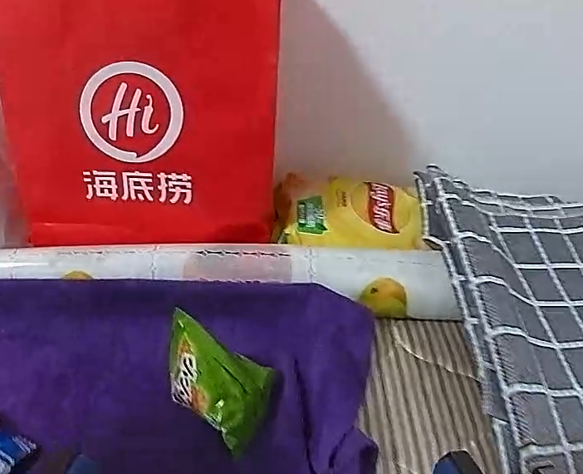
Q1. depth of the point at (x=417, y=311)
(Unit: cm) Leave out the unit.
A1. 41.5

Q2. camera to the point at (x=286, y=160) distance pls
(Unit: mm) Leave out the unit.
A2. 527

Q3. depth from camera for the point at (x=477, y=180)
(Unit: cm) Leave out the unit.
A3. 54.4

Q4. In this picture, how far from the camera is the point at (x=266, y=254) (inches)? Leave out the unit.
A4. 16.0

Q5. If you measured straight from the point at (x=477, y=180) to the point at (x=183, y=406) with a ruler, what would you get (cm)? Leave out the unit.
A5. 40.0

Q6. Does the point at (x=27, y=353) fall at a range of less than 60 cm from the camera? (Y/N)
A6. Y

